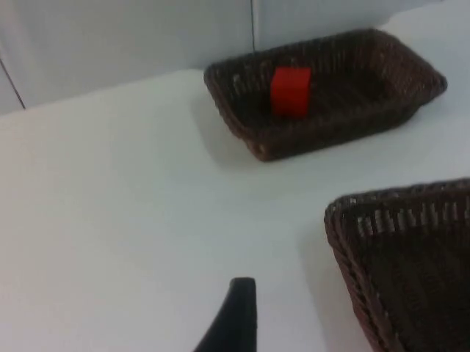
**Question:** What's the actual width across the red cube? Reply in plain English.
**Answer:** Probably around 0.050 meters.

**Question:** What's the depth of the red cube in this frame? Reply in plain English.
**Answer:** Estimated at 0.607 meters.

